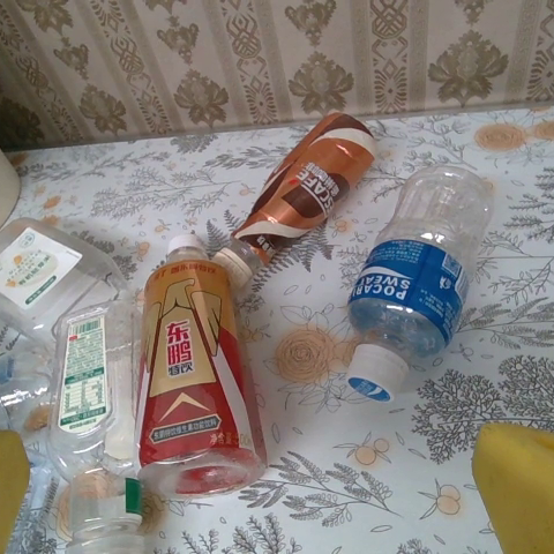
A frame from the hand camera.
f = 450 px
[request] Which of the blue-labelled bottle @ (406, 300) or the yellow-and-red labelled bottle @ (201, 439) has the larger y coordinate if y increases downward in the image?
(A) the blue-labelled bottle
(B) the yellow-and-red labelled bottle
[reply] B
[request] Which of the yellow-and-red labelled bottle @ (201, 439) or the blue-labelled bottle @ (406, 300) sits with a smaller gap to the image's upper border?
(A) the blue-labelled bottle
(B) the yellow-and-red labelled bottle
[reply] A
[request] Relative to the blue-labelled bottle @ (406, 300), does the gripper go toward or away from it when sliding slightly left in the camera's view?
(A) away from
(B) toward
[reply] A
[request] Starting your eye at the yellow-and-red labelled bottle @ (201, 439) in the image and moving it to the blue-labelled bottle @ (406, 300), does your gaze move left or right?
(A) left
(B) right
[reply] B
